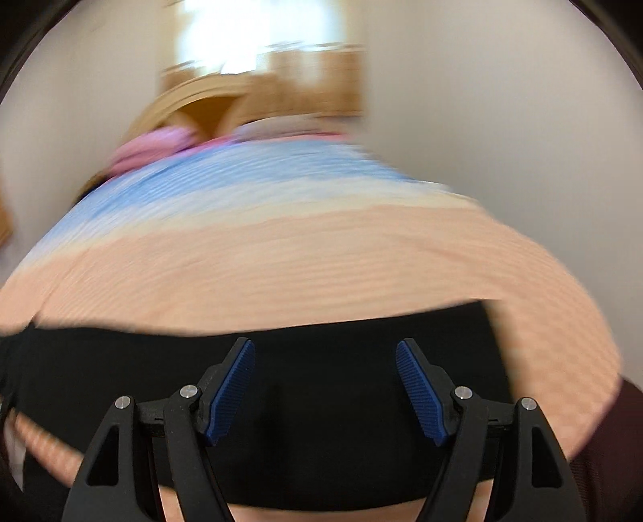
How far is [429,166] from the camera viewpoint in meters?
1.55

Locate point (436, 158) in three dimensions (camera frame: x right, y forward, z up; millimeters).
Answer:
(783, 1450, 824)

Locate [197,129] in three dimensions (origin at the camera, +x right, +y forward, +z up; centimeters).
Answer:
(-92.3, 139.5, 107.6)

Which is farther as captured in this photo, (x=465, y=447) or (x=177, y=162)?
(x=177, y=162)

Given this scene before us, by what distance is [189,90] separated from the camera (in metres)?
1.19

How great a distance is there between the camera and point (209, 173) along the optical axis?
0.70 meters

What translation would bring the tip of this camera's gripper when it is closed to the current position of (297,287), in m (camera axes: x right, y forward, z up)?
(-0.026, 0.105, 0.026)

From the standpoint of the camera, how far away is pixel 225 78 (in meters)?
1.20

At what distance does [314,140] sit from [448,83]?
988 mm

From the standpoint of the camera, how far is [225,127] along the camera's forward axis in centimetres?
144.1

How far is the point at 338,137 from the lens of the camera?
121.6cm

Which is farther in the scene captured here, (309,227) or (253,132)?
(253,132)

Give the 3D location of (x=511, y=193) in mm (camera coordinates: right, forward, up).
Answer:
(917, 903, 410)

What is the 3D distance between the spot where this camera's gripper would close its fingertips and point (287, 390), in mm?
42

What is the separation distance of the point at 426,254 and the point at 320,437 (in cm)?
20.9

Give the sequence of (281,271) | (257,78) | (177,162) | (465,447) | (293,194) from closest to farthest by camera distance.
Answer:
1. (465,447)
2. (281,271)
3. (293,194)
4. (177,162)
5. (257,78)

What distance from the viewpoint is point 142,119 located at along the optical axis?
1.20 m

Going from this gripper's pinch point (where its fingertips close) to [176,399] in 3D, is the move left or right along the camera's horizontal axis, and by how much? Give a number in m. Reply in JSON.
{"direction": "left", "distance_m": 0.053}

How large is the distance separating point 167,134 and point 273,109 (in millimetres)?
738

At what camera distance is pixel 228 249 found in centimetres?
32.1

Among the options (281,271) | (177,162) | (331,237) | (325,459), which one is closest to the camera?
(325,459)

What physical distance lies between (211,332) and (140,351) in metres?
0.07

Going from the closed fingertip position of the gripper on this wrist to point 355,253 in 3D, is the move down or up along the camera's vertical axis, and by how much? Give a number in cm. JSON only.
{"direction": "up", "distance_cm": 6.2}

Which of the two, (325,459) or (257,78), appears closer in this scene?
(325,459)

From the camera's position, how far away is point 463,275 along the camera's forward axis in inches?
8.39

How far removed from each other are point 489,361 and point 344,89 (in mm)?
1900

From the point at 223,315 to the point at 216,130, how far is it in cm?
178.5
